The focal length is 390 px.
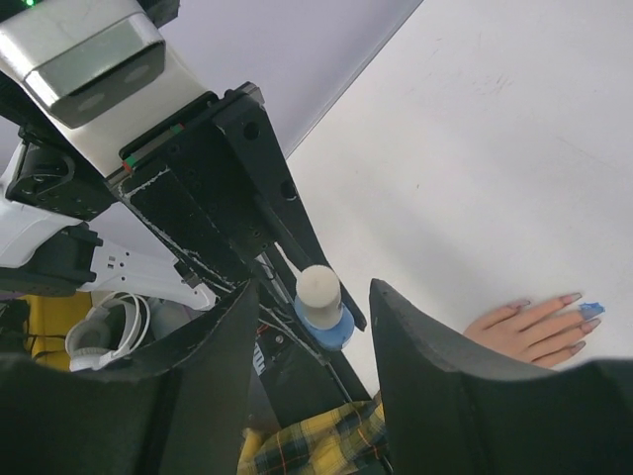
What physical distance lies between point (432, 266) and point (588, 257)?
0.638ft

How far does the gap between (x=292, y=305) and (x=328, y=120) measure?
68.1 cm

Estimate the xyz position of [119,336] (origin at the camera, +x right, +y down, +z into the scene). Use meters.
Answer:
(-0.499, 0.237, 0.963)

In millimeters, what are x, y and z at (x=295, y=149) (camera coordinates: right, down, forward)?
(-49, -202, 842)

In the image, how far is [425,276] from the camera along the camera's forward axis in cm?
57.9

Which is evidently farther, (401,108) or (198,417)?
(401,108)

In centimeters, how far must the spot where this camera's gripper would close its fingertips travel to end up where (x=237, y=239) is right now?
7.2

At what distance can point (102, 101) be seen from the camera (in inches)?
5.31

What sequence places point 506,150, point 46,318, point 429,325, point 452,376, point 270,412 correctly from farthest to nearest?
point 46,318 → point 270,412 → point 506,150 → point 429,325 → point 452,376

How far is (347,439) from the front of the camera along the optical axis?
0.525m

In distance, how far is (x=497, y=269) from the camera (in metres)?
0.521

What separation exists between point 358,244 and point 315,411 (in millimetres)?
280

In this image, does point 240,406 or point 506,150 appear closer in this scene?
point 240,406

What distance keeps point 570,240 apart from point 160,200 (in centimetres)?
49.9

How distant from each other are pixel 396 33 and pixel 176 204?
777 millimetres

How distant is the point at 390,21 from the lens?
82.8 centimetres

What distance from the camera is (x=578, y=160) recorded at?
501 mm

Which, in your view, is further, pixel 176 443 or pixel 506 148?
pixel 506 148

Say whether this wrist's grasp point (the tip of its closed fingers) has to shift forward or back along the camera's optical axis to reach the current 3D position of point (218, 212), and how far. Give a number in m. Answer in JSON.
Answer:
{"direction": "forward", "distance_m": 0.040}

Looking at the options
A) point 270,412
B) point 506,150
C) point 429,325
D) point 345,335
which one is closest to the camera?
point 429,325

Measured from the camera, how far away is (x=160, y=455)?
0.063 metres

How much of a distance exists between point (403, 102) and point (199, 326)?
2.270 ft

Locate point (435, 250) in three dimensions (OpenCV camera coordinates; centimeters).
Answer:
(17.8, 1.3, 58.2)

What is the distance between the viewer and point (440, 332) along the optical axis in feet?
0.303

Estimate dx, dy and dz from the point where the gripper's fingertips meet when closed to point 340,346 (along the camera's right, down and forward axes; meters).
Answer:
(0.012, 0.032, 0.033)

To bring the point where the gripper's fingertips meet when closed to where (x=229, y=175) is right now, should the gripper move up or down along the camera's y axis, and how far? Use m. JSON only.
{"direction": "up", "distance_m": 0.049}

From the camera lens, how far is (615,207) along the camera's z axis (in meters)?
0.462
